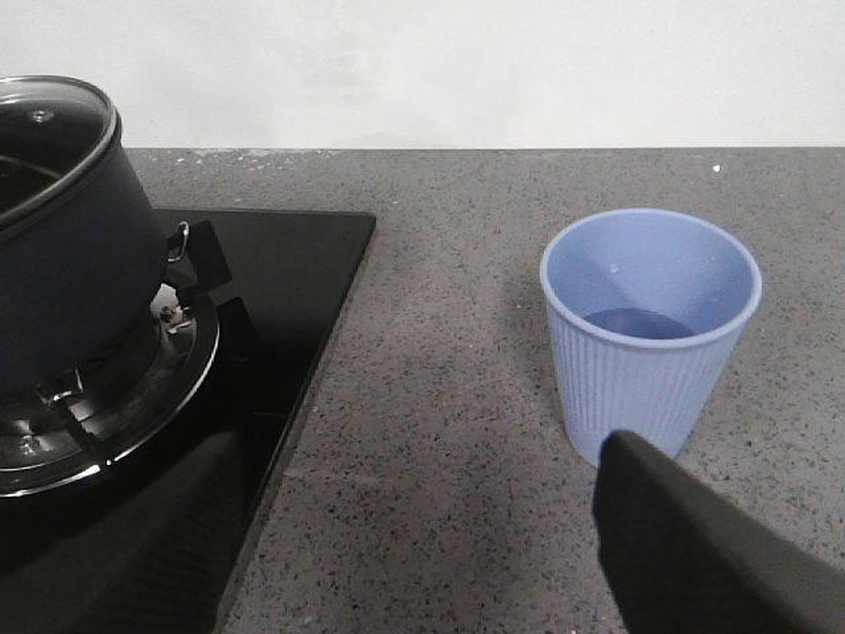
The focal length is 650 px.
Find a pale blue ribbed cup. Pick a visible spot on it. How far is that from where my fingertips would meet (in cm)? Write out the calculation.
Where the fingertips would meet: pixel (435, 480), depth: about 11.7 cm
Pale blue ribbed cup: pixel (652, 291), depth: about 29.0 cm
Forward = object depth - fingertip depth = 29.0 - 11.7 = 17.3 cm
Right of the fingertips: about 10.1 cm
Down from the fingertips: about -3.7 cm
Total distance = sqrt(forward^2 + right^2 + down^2) = sqrt(17.3^2 + 10.1^2 + (-3.7)^2) = 20.4 cm
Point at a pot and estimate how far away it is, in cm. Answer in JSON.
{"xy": [83, 245], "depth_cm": 29.0}
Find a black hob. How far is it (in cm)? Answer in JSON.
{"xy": [127, 548], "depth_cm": 7.6}
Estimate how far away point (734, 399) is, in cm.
33.4
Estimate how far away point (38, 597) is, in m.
0.07
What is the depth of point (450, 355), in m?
0.38
